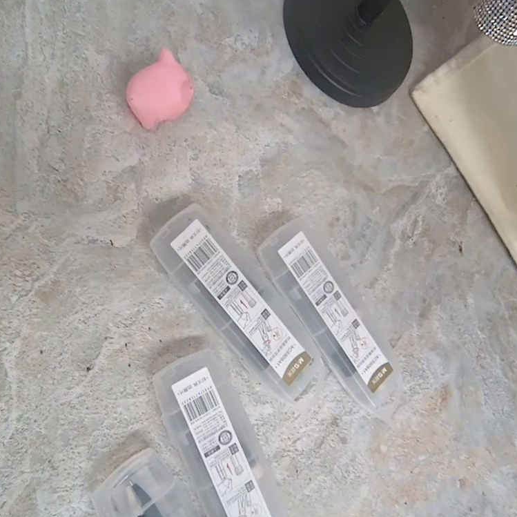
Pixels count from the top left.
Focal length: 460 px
the pink pig toy at pixel (160,89) grip opening ... 40 millimetres
estimated 3D distance, the black stand at pixel (344,17) to the pink pig toy at pixel (160,89) ... 171 millimetres
